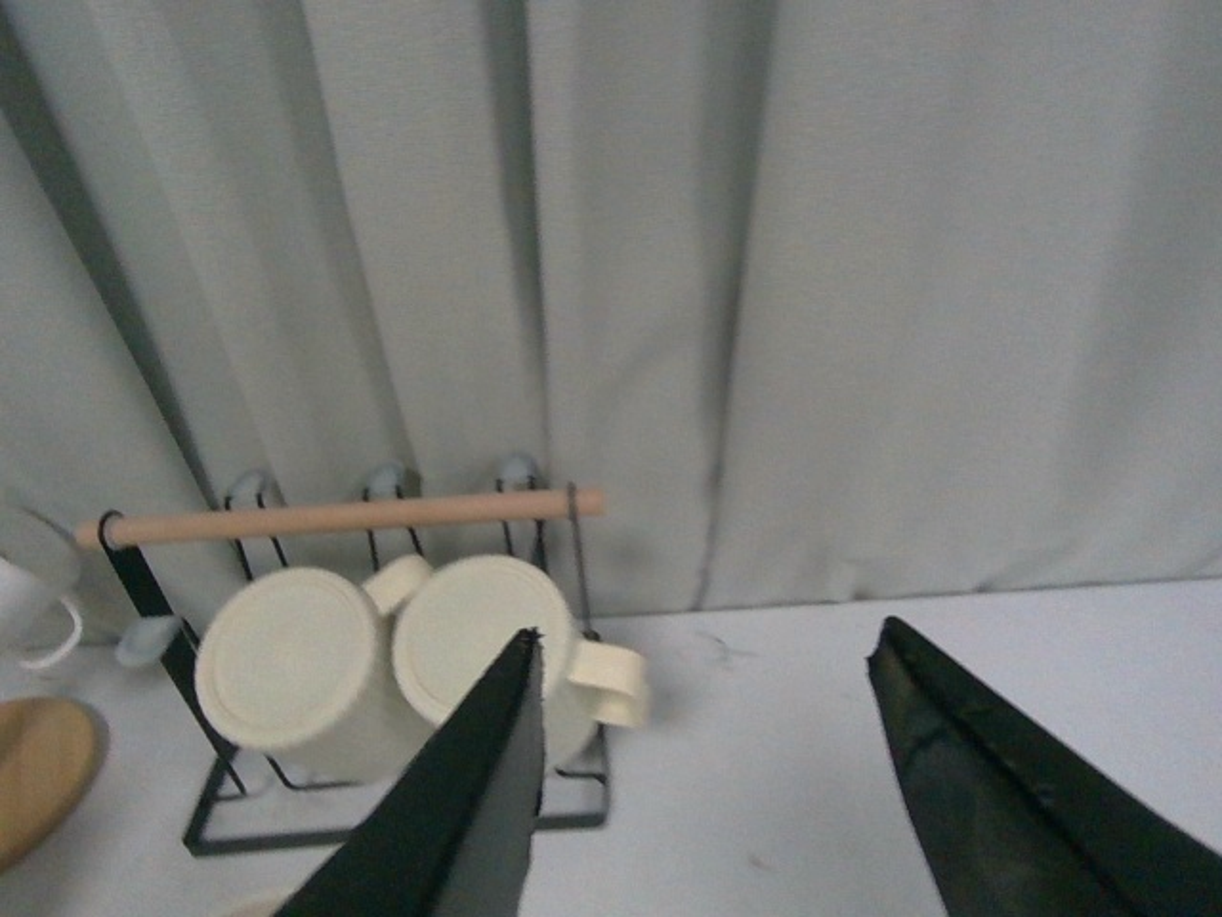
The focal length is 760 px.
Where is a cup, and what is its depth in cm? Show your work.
Position in the image: (294, 679)
Opposite edges: (310, 568), (315, 773)
Span in pixels = sqrt((315 - 310)**2 + (773 - 568)**2) = 205 px
Actual span ~ 8.5 cm
Depth = focal length * actual span / span in pixels = 760 * 8.5 / 205 = 31.5 cm
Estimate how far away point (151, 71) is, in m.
0.279
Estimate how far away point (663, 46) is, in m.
0.287
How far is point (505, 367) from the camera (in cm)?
36.4
